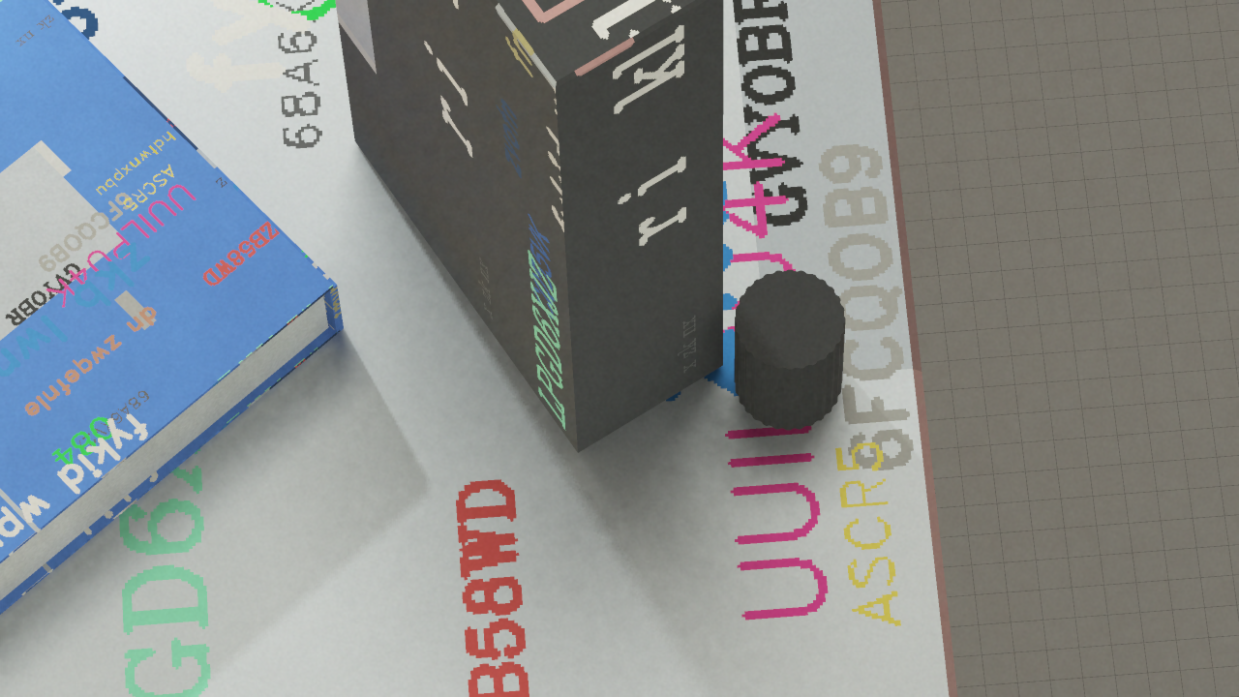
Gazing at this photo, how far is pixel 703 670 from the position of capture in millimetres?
1061

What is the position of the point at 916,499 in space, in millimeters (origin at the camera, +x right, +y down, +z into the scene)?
(62, 32, 1077)

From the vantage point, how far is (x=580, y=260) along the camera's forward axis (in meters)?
1.002

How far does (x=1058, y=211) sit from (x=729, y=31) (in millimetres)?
860

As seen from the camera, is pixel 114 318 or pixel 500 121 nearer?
pixel 500 121

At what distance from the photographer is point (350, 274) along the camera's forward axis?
1.101 meters

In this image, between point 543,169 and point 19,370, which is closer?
point 543,169

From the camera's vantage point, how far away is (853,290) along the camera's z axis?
1098 millimetres

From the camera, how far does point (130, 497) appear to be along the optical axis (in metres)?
1.079

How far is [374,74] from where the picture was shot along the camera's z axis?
3.483ft

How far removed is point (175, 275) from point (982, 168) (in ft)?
3.067

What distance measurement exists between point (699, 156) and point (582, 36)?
65 mm

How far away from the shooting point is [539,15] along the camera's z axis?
36.97 inches

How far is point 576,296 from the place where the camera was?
3.330 ft

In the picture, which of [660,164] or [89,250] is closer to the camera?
[660,164]

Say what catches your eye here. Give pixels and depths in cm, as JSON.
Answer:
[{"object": "cap", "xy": [789, 349], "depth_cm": 105.8}]

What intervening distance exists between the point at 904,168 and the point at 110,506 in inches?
36.81

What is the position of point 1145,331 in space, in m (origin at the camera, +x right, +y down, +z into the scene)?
(0.200, -0.006, 1.950)
